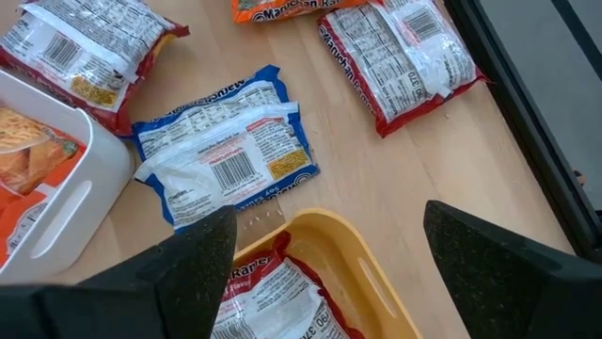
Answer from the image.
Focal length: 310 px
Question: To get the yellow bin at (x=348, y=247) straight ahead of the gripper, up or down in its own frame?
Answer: The gripper should go down.

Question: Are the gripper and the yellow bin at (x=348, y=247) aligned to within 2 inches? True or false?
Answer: False.

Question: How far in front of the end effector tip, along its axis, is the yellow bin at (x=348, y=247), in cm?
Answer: Something like 9.5 centimeters.

